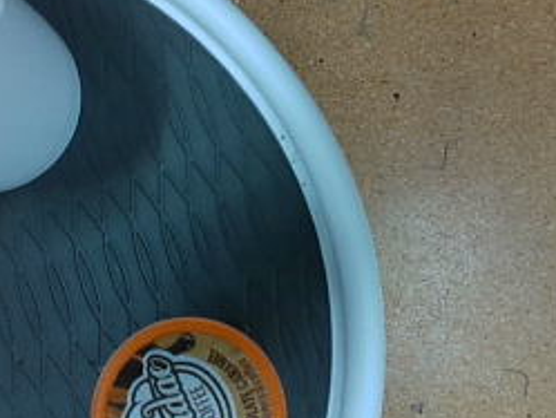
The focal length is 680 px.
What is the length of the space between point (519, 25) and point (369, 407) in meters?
0.283

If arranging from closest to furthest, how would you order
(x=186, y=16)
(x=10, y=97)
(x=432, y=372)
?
(x=10, y=97) → (x=186, y=16) → (x=432, y=372)

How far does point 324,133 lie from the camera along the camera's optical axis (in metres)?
0.218

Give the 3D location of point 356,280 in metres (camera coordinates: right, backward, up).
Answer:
(0.025, -0.214, -0.022)

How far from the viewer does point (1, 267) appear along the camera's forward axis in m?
0.227

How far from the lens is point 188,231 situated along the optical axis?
22.5 centimetres

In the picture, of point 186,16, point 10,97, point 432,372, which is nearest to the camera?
point 10,97

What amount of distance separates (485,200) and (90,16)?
258 millimetres

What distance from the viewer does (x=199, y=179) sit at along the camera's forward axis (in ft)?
0.738

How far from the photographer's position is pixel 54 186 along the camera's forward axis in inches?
8.94

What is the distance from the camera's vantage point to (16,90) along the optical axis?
17.3 cm

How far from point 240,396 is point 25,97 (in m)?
0.095

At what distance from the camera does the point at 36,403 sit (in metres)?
0.225

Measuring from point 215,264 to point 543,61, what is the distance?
27.4 cm

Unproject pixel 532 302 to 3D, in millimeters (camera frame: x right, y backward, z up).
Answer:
(147, -396, -54)

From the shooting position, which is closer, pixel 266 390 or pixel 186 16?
pixel 266 390

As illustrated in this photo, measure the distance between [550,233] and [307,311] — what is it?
232 millimetres

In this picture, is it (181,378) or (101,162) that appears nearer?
(181,378)

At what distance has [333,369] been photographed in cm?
21.9

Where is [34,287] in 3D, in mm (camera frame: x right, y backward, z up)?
(-79, -226, -25)

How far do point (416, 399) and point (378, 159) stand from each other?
13.9 centimetres

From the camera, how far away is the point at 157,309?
0.224m

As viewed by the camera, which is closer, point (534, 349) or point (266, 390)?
point (266, 390)
